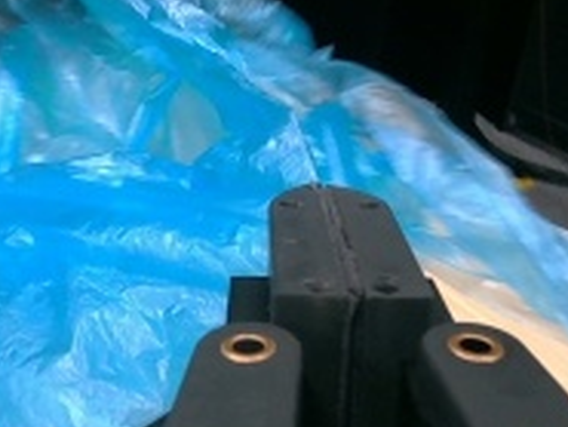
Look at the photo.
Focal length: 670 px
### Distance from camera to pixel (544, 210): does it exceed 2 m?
No

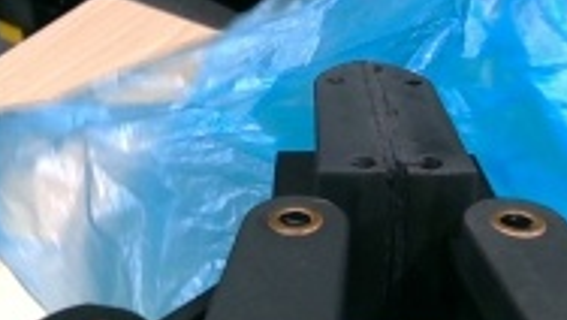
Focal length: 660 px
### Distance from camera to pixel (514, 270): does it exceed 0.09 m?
No

